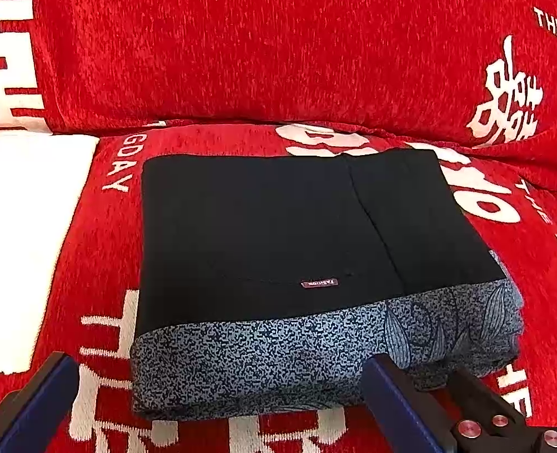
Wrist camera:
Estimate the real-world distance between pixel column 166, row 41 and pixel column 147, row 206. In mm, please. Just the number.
251

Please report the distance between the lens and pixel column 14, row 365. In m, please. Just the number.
0.184

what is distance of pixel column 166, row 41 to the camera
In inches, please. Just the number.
14.1

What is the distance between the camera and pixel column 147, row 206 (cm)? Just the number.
23.2

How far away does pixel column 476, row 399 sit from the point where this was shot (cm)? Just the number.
11.6

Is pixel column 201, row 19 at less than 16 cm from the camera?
no

